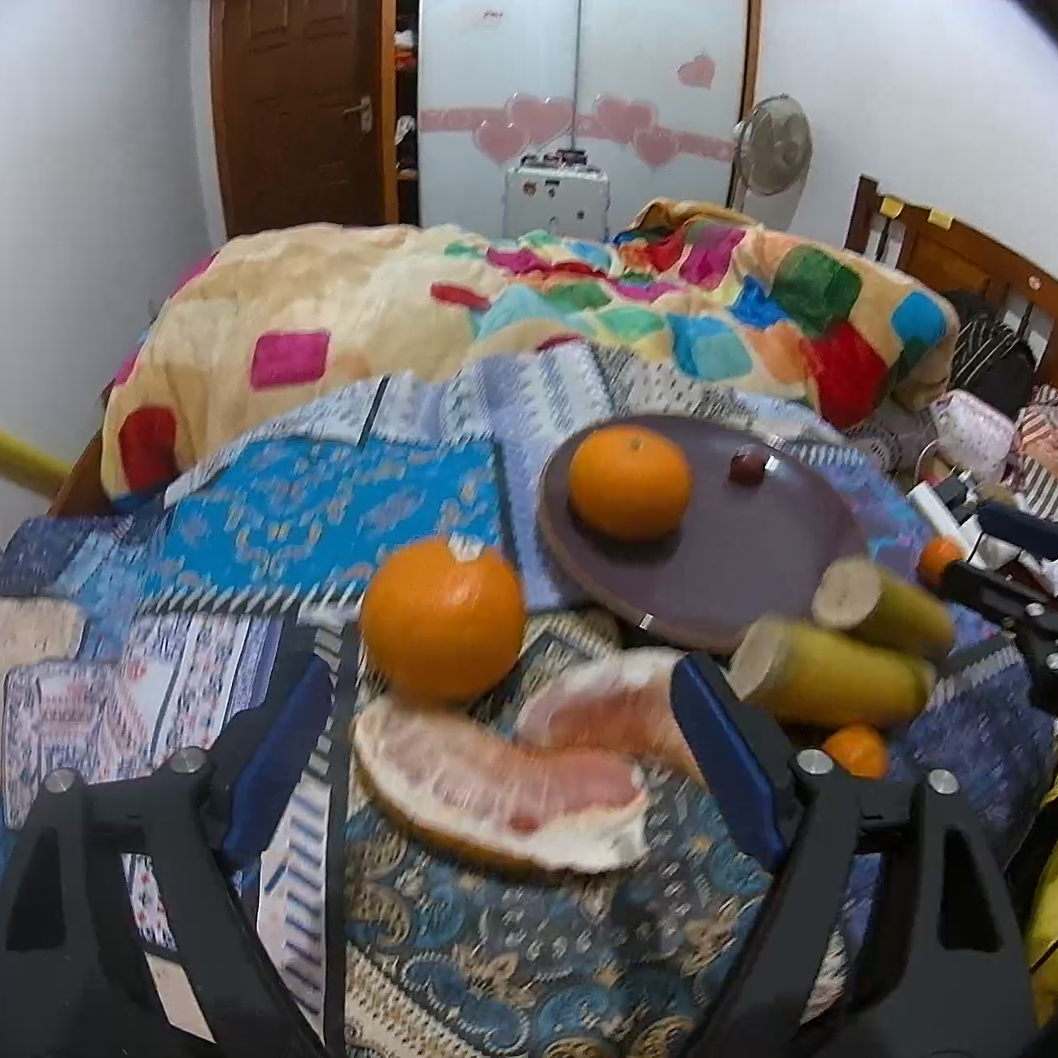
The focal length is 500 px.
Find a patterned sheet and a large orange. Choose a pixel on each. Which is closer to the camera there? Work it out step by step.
Patterned sheet: at (95, 670), depth ≈ 26.4 cm
Large orange: at (443, 615), depth ≈ 17.3 cm
Comparison: 17.3 < 26.4
Closer to the camera: large orange
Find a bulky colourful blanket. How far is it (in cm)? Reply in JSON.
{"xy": [286, 317], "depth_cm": 52.9}
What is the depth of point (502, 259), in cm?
85.1
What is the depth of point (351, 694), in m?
0.198
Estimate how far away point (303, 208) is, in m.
2.026
